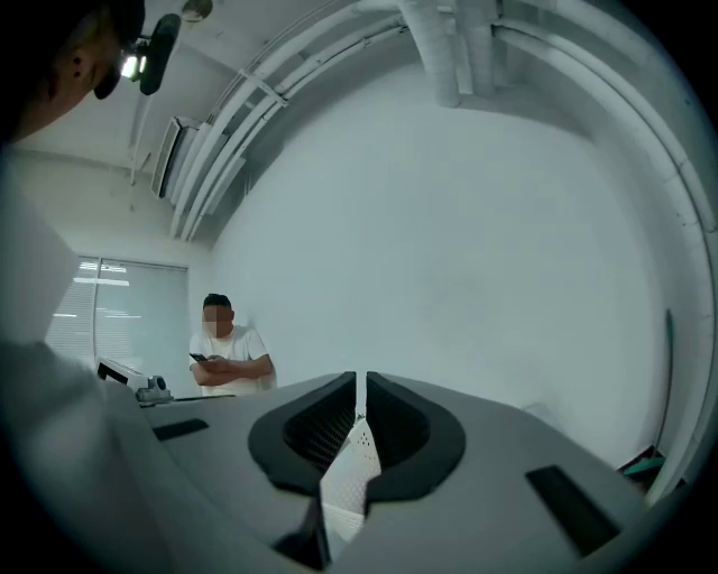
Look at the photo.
I'd like the distance from the camera to the point at [415, 222]. around 21.6 in
I'd like the distance from the camera to the point at [472, 223]. around 18.0 in
I'd like the distance from the camera to the point at [422, 304]. around 20.6 in
